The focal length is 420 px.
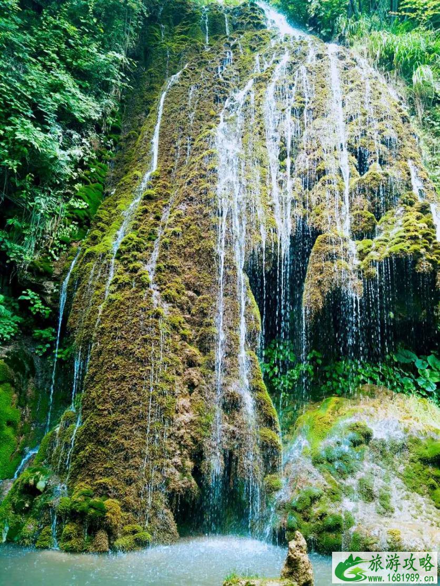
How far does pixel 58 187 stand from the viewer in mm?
9680

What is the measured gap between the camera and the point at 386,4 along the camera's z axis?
47.9 ft

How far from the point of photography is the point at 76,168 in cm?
1035

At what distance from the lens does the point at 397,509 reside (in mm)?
5789

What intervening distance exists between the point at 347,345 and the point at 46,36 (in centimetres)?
1024

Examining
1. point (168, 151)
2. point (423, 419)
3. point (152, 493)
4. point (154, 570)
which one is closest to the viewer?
point (154, 570)

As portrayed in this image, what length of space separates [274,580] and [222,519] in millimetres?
2662

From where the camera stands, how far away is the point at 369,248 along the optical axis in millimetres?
7609

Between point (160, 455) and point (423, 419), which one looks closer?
point (160, 455)

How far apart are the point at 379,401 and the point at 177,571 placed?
4284 millimetres

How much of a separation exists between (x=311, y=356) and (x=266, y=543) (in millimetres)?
3164

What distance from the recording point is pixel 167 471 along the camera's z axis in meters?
5.66

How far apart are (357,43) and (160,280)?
1099 centimetres

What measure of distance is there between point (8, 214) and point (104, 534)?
6812 millimetres

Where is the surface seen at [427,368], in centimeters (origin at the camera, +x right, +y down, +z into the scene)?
(379, 138, 768)

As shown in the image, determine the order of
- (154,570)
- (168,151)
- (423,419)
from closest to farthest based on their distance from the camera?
1. (154,570)
2. (423,419)
3. (168,151)

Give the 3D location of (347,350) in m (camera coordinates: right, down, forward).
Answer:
(2.30, 1.05, 7.60)

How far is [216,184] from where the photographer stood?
27.5 feet

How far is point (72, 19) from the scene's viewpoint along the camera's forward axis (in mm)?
11664

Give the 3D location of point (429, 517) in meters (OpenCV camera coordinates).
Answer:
(2.83, 3.03, 5.64)

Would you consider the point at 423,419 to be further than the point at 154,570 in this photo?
Yes

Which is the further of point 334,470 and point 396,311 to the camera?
point 396,311

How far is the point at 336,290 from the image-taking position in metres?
7.34
